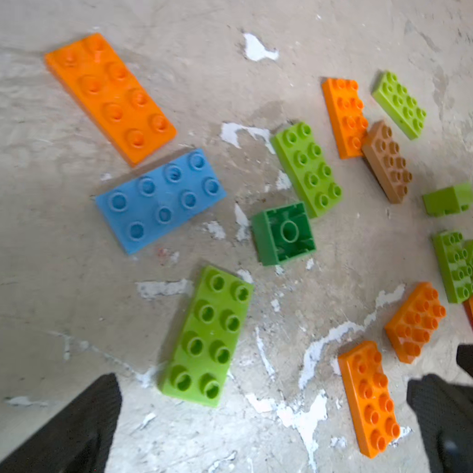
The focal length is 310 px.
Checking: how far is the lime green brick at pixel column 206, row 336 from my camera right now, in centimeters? Maybe 16.6 cm.
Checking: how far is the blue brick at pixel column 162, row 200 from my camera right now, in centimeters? Maybe 16.8 cm.
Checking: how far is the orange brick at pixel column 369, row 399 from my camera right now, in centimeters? Maybe 21.4 cm.
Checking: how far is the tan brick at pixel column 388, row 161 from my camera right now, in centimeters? Maybe 25.4 cm.
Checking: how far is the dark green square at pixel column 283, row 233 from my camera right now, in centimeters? Maybe 20.1 cm.
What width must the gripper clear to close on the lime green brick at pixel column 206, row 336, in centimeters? roughly 3.2 cm
